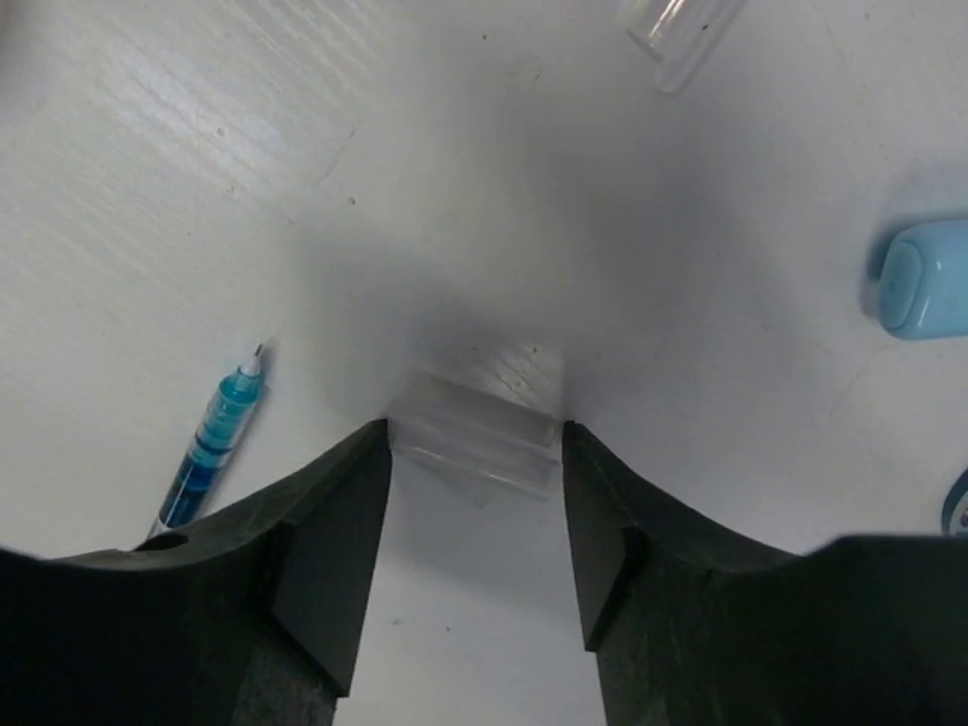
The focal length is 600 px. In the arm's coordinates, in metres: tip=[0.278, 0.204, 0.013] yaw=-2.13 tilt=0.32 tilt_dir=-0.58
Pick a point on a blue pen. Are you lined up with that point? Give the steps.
Blue pen: at (230, 409)
Going straight down, the gripper lands at: (474, 434)
Offset right in the image ≈ -0.056 m
Offset up in the image ≈ 0.012 m
Image right, in the arm's axes = (cos(yaw), sin(yaw)) = (cos(-2.13), sin(-2.13)) = (-0.531, -0.848)
Image up, in the arm's axes = (-sin(yaw), cos(yaw)) = (0.848, -0.531)
Move = offset right · image right + offset up · image up = -0.056 · (-0.531, -0.848) + 0.012 · (0.848, -0.531) = (0.040, 0.041) m
Goal = tip + move = (0.278, 0.204) + (0.040, 0.041) = (0.318, 0.245) m
Length of the move = √(0.040² + 0.041²) = 0.057 m
Lined up (within 0.02 m)? 0.057 ≥ 0.02, so no
